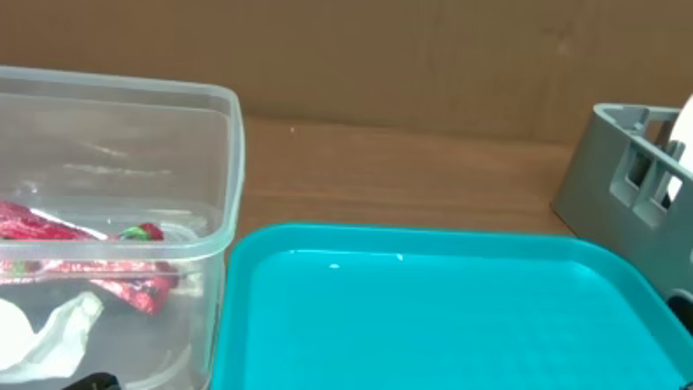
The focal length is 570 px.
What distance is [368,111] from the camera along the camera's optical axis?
0.619 m

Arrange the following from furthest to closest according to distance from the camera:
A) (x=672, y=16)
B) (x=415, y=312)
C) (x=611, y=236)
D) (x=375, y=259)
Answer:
(x=672, y=16)
(x=611, y=236)
(x=375, y=259)
(x=415, y=312)

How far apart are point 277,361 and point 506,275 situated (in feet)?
0.609

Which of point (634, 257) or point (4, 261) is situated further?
point (634, 257)

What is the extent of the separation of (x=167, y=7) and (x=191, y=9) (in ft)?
0.072

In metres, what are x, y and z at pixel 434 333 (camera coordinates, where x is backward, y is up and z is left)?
(-0.349, -0.086, -0.055)

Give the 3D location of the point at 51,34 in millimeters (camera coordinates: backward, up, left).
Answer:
(-560, 151, 274)

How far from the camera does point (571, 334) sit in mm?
361

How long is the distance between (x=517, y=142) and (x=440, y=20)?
6.72 inches

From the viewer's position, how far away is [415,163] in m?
0.563

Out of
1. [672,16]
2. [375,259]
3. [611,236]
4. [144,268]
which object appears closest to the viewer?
[144,268]

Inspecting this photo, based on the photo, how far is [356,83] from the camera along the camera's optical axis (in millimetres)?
602

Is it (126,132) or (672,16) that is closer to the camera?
(126,132)

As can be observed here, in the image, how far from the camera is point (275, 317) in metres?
0.346

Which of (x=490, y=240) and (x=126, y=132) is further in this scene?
(x=490, y=240)

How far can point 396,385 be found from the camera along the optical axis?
310 millimetres

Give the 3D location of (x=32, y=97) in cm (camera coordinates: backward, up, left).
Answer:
(-36.2, 5.9, 18.8)

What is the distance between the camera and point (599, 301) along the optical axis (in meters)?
0.397

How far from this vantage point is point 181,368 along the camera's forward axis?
11.01 inches

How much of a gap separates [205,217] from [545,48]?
40.4cm

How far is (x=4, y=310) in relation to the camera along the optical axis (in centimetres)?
26.3

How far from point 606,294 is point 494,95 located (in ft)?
0.936

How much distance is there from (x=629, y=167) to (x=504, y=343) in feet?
0.629
